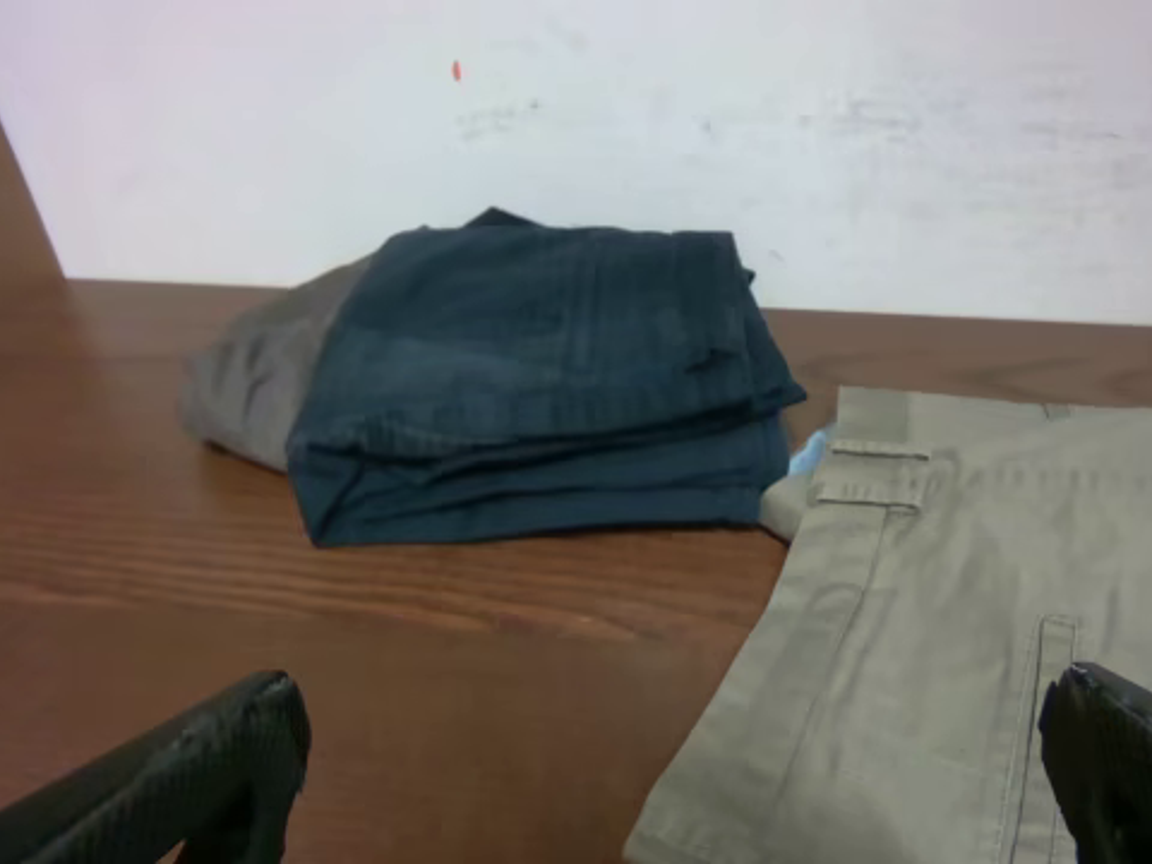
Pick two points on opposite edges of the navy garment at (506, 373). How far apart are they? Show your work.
Physical size ≈ 24.7 cm
Edges: (310, 386), (782, 357)
Size in the image = √((782 - 310)² + (386 - 357)²) = 473 px
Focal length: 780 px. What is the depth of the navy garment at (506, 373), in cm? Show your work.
Distance from the camera = focal length × physical size / size in the image = 780 × 24.7 / 473 = 40.7 cm
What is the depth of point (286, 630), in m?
0.32
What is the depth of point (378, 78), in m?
0.54
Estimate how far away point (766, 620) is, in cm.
32.8
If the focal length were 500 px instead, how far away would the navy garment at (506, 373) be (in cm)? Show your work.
Distance from the camera = focal length × physical size / size in the image = 500 × 24.7 / 473 = 26.1 cm
